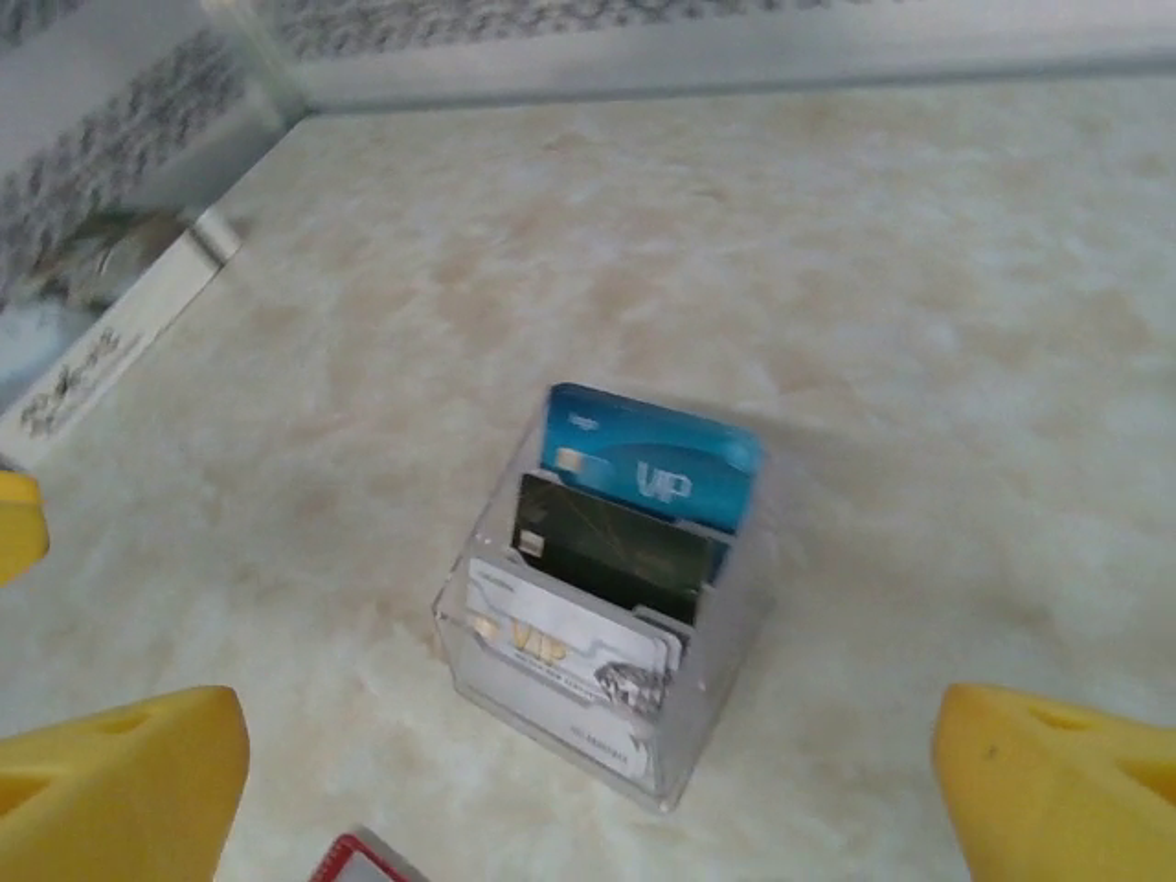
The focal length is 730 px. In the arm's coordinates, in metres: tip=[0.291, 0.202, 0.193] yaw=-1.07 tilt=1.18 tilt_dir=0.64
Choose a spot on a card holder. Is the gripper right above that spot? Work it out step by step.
Card holder: at (644, 754)
Spot straight below the gripper: below the picture
Error right in the picture ≈ -0.034 m
Error up in the picture ≈ 0.047 m
Picture right, in the arm's axes = (cos(yaw), sin(yaw)) = (cos(-1.07), sin(-1.07)) = (0.480, -0.877)
Picture up, in the arm's axes = (-sin(yaw), cos(yaw)) = (0.877, 0.480)
Move = error right * picture right + error up * picture up = -0.034 * (0.480, -0.877) + 0.047 * (0.877, 0.480) = (0.025, 0.052) m
New position = tip + move = (0.291, 0.202) + (0.025, 0.052) = (0.316, 0.254) m
Length of the move = sqrt(0.025^2 + 0.052^2) = 0.058 m
Lined up (within 0.02 m)? 0.058 >= 0.02, so no
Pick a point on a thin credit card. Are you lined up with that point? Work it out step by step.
Thin credit card: at (618, 552)
Spot straight below the gripper: below the picture
Error right in the picture ≈ -0.030 m
Error up in the picture ≈ 0.109 m
Picture right, in the arm's axes = (cos(yaw), sin(yaw)) = (cos(-1.07), sin(-1.07)) = (0.480, -0.877)
Picture up, in the arm's axes = (-sin(yaw), cos(yaw)) = (0.877, 0.480)
Move = error right * picture right + error up * picture up = -0.030 * (0.480, -0.877) + 0.109 * (0.877, 0.480) = (0.081, 0.079) m
New position = tip + move = (0.291, 0.202) + (0.081, 0.079) = (0.372, 0.281) m
Length of the move = sqrt(0.081^2 + 0.079^2) = 0.113 m
Lined up (within 0.02 m)? 0.113 >= 0.02, so no
